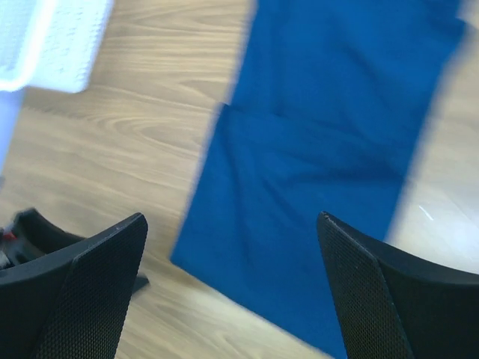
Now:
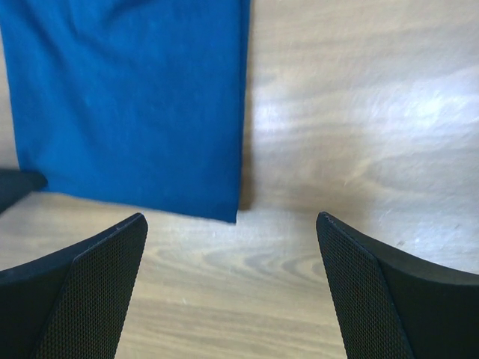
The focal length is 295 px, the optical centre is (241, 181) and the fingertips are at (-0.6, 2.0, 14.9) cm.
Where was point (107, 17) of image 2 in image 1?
[290, 179]
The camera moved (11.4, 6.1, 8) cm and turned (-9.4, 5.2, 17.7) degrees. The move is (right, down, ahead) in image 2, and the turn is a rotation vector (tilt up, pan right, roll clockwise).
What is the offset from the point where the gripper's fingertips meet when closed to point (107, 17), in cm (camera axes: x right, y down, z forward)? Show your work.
Same point in image 1: (290, 179)
Lens distortion: small
Without the rotation = (290, 179) rotated by (9.4, -5.2, -17.7) degrees = (253, 120)
Parallax in x = 253 - 107 = 146 px
Pixels from centre = 253 - 241 = 12 px
Depth = (focal length * move right - pixels from centre * move ahead) / parallax = (295 * 11.4 - 12 * 8) / 146 = (3363 - 96) / 146 = 3267 / 146 = 22.4 cm
Right of the camera ~ -10.3 cm
Down from the camera ~ -12.7 cm
From the fingertips = (right, down, depth) - fingertips = (-10.3, -12.7, 22.4) - (-0.6, 2.0, 14.9) = (-9.7, -14.7, 7.5) cm
Between the fingers? no
